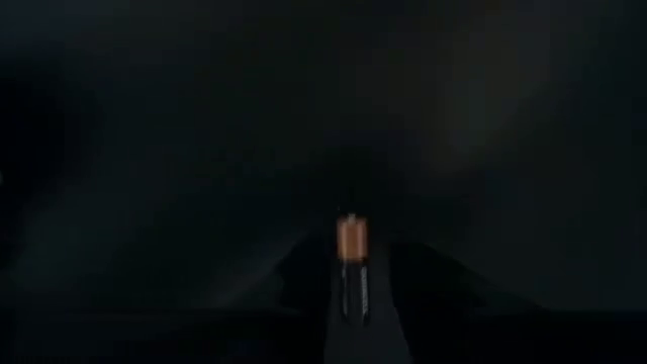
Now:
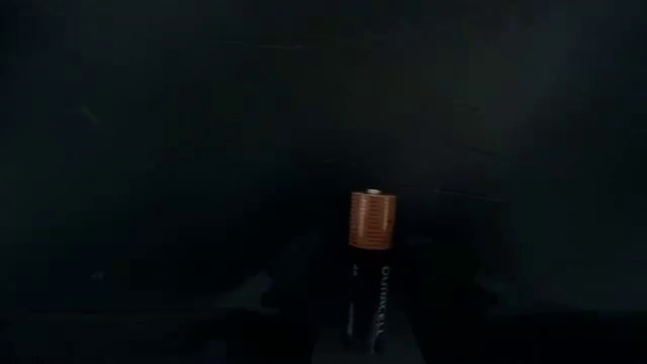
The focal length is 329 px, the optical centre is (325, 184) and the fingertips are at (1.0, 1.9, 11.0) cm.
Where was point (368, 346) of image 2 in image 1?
[359, 321]
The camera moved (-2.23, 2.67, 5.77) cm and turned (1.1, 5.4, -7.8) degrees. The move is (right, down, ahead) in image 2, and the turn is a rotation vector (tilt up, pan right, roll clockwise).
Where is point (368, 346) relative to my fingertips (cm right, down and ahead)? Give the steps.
Match in image 1: (359, 321)
Lens distortion: small
Corrected for the turn = (359, 321) rotated by (-1.1, -5.4, 7.8) degrees = (309, 329)
Parallax in x = 309 - 368 = -59 px
Pixels from centre = 309 - 325 = -16 px
Depth = (focal length * move right - pixels from centre * move ahead) / parallax = (329 * (-2.23) - (-16) * 5.77) / (-59) = (-733.67 - (-92.32)) / (-59) = -641.35 / (-59) = 10.9 cm
Right of the camera = (x - centre x) * depth / focal length = (368 - 325) * 10.9 / 329 = 1.4 cm
Down from the camera = (y - centre y) * depth / focal length = (346 - 184) * 10.9 / 329 = 5.4 cm
Offset = (right, down, depth) - fingertips = (1.4, 5.4, 10.9) - (1.0, 1.9, 11.0) = (0.4, 3.5, -0.1) cm
Is that point where the fingertips would close? no
